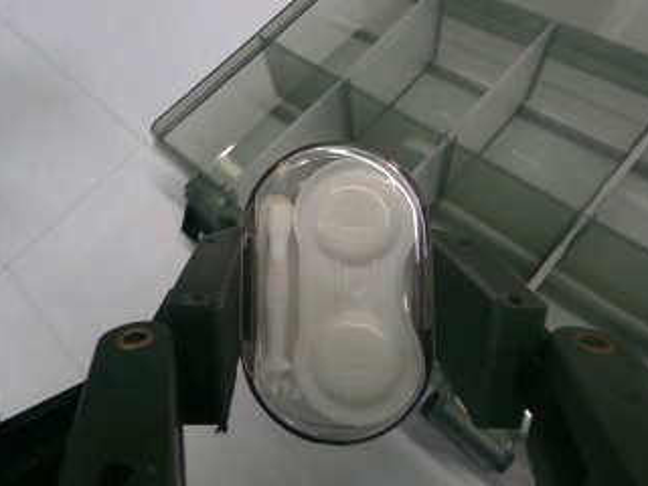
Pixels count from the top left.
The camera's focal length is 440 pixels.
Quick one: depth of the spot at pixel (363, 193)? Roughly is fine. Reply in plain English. Depth: 83 millimeters.
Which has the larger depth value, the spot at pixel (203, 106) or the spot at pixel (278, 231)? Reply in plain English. The spot at pixel (203, 106), by depth.
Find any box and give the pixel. (515, 132)
